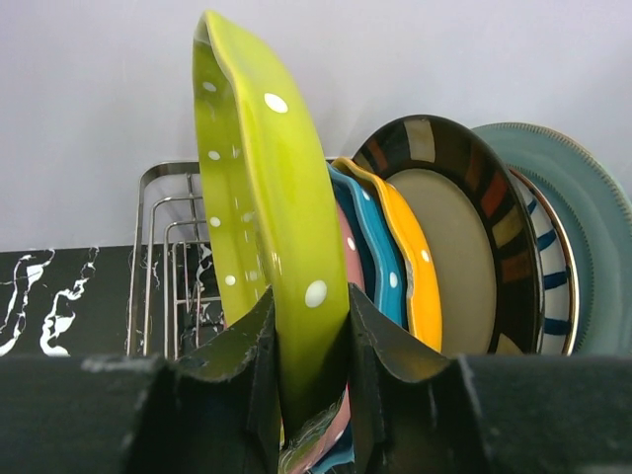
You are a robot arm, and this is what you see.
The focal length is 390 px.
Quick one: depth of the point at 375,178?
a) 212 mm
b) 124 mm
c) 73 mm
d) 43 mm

a)

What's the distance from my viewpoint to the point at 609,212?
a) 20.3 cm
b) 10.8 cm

a)

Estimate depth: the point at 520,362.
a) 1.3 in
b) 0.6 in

a)

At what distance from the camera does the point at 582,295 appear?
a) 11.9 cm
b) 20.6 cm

b)

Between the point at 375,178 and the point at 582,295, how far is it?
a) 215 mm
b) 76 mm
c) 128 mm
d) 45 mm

c)

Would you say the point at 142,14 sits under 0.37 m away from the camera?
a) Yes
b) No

a)

